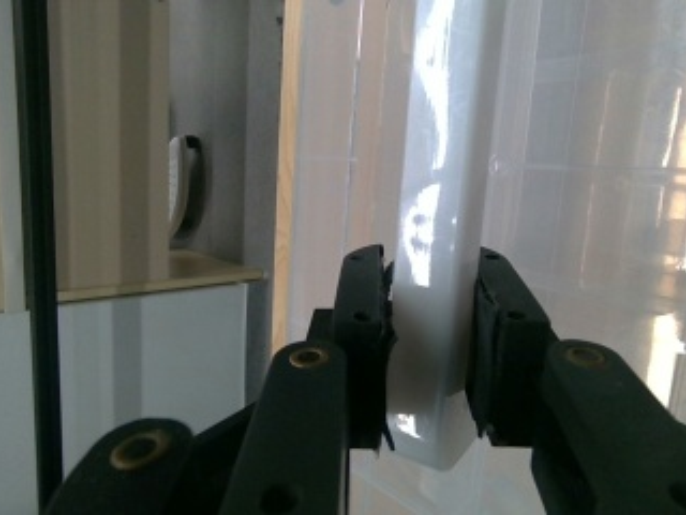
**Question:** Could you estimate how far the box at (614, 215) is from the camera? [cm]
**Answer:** 20.3 cm.

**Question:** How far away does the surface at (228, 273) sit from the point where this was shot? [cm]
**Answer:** 154.7 cm.

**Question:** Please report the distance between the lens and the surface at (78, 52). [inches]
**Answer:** 47.3 in.

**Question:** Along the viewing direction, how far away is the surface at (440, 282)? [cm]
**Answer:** 9.0 cm.

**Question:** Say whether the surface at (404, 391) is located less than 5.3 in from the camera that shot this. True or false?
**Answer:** True.

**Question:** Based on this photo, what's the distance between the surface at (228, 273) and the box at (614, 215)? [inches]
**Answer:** 56.4 in.

